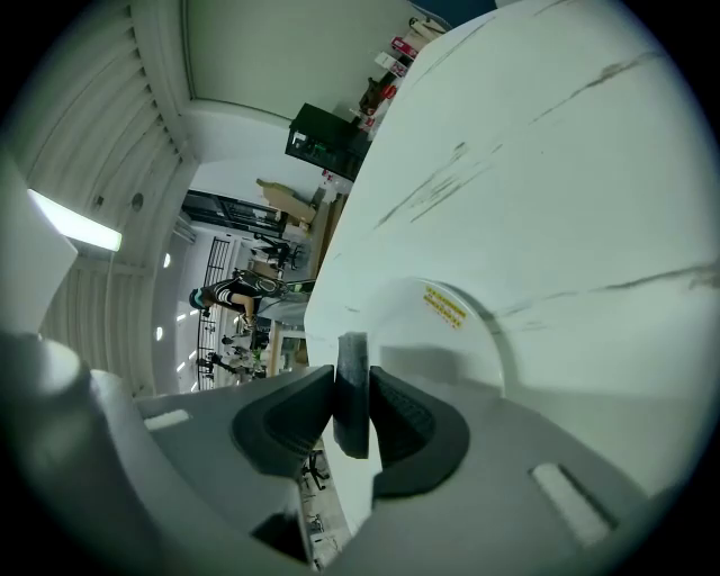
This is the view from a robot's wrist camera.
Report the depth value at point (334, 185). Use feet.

6.2 ft.

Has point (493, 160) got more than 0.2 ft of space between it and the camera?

Yes.

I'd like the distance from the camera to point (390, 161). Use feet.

0.7 ft.

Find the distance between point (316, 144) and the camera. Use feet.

4.2 ft.

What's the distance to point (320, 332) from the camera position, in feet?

1.1 ft.

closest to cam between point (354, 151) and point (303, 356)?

Point (354, 151).

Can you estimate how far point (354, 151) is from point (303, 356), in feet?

9.3 ft.

